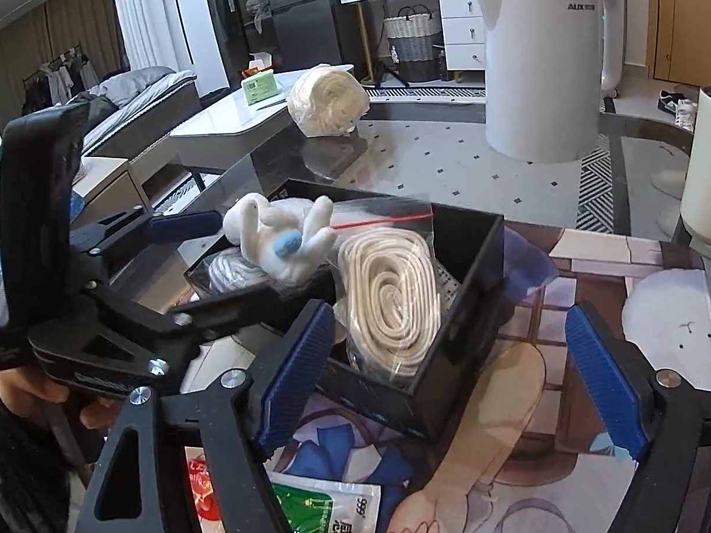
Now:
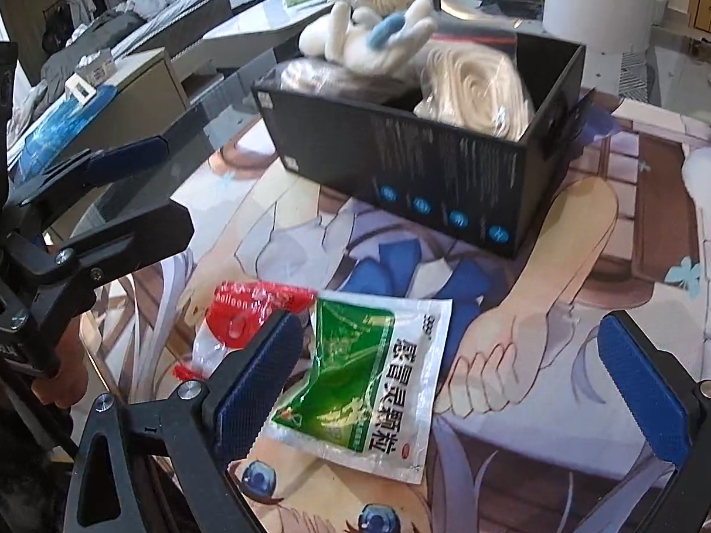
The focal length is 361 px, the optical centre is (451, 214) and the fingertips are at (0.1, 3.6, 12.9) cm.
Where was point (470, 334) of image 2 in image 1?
[398, 513]
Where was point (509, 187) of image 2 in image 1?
[410, 412]
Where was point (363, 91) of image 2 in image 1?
[282, 292]
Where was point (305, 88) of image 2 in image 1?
[227, 292]
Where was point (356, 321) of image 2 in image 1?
[301, 503]
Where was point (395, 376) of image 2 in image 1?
out of view
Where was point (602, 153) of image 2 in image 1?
[534, 311]
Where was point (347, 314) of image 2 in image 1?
[293, 497]
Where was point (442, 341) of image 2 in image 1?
[374, 519]
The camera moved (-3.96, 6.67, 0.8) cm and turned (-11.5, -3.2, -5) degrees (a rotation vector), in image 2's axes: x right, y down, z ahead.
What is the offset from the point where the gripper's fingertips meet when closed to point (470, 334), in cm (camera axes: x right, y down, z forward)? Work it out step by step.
In image 1: (398, 513)
Lens distortion: too large to triangulate
Depth by eye ~ 15.8 cm
Right of the camera ~ 0.9 cm
Down from the camera ~ 5.5 cm
From the fingertips = (right, down, depth) - fingertips = (0.9, 5.5, 15.8) - (0.1, 3.6, 12.9) = (0.8, 1.9, 2.9) cm
Between the fingers? no
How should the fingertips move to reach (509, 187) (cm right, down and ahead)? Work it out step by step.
In image 1: (410, 412)
Lens distortion: too large to triangulate
Depth by eye ~ 14.6 cm
Right of the camera = (x - centre x) * depth / focal length = (509 - 451) * 14.6 / 361 = 2.3 cm
Down from the camera = (y - centre y) * depth / focal length = (187 - 214) * 14.6 / 361 = -1.1 cm
From the fingertips = (right, down, depth) - fingertips = (2.3, -1.1, 14.6) - (0.1, 3.6, 12.9) = (2.2, -4.7, 1.7) cm
Between the fingers? no
